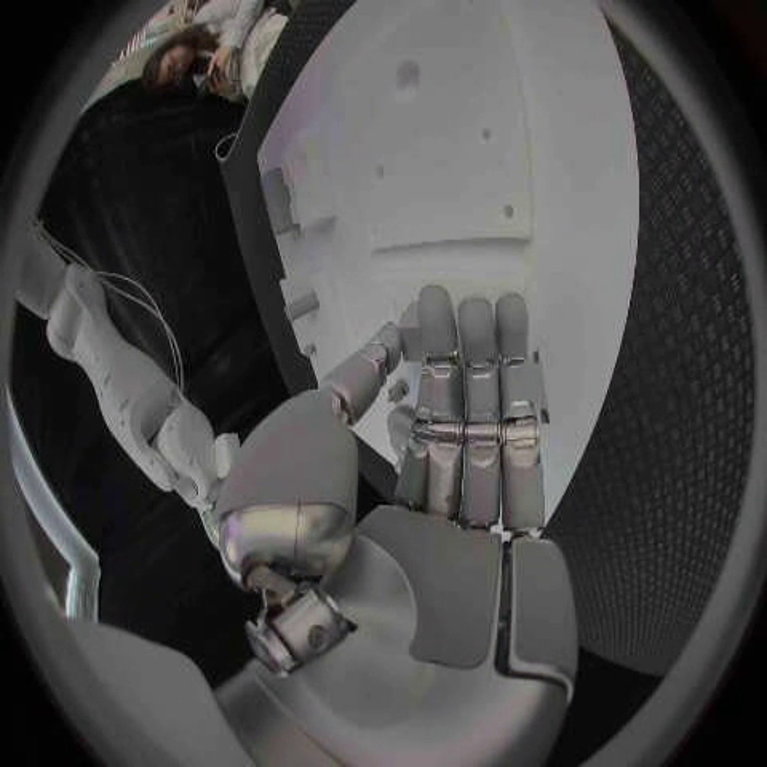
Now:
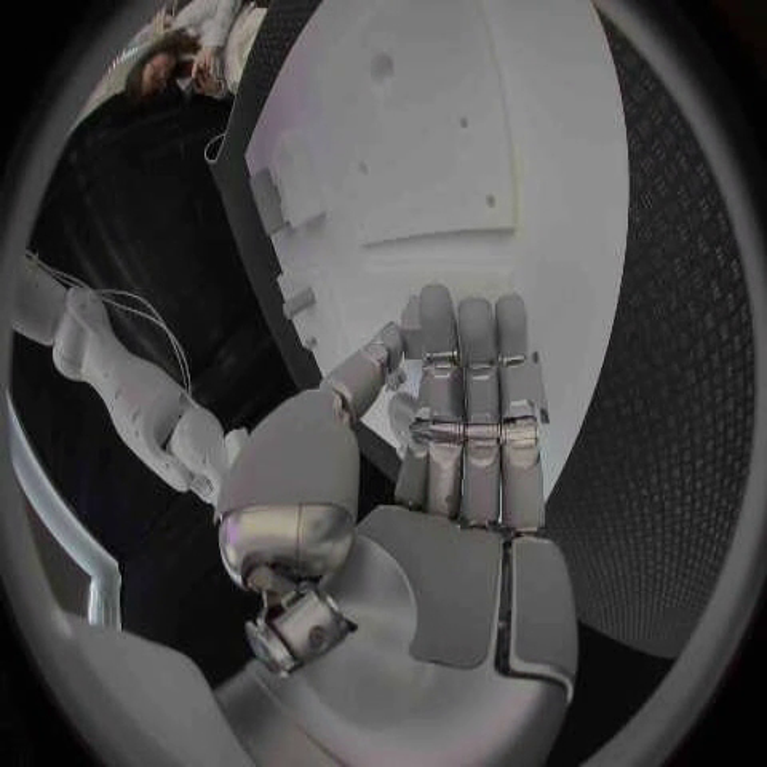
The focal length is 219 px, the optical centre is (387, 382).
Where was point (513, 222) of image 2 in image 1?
[529, 233]
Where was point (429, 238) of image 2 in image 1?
[442, 246]
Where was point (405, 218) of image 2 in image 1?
[420, 224]
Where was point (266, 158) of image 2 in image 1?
[279, 158]
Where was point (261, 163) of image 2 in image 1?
[273, 163]
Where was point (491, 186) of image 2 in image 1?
[508, 197]
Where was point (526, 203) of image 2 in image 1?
[541, 217]
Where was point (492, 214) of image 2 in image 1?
[508, 225]
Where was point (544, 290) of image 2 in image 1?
[555, 302]
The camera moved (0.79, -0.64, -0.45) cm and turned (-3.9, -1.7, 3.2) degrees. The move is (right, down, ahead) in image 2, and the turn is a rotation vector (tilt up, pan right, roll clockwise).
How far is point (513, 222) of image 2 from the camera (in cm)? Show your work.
In image 1: (529, 233)
Lens distortion: too large to triangulate
Depth ~ 7.7 cm
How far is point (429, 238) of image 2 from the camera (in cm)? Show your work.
In image 1: (442, 246)
Lens distortion: too large to triangulate
Depth ~ 11.6 cm
